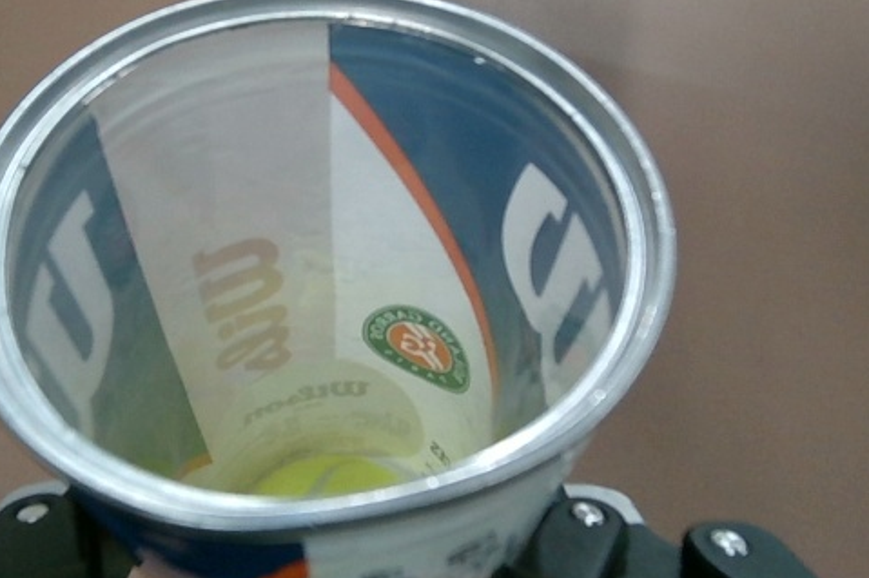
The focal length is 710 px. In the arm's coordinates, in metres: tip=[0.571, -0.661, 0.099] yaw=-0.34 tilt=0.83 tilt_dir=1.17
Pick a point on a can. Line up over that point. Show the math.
Can: pixel (314, 283)
Spot straight below the gripper: (329, 572)
Gap right in the image: about -0.005 m
Gap up in the image: about 0.041 m
Image right, in the arm's axes = (cos(yaw), sin(yaw)) = (cos(-0.34), sin(-0.34)) = (0.943, -0.333)
Image up, in the arm's axes = (-sin(yaw), cos(yaw)) = (0.333, 0.943)
Move = gap right * image right + gap up * image up = -0.005 * (0.943, -0.333) + 0.041 * (0.333, 0.943) = (0.009, 0.040) m
Goal = tip + move = (0.571, -0.661) + (0.009, 0.040) = (0.580, -0.621) m
Length of the move = sqrt(0.009^2 + 0.040^2) = 0.041 m
Lined up before the move (within 0.02 m)? 0.041 >= 0.02, so no
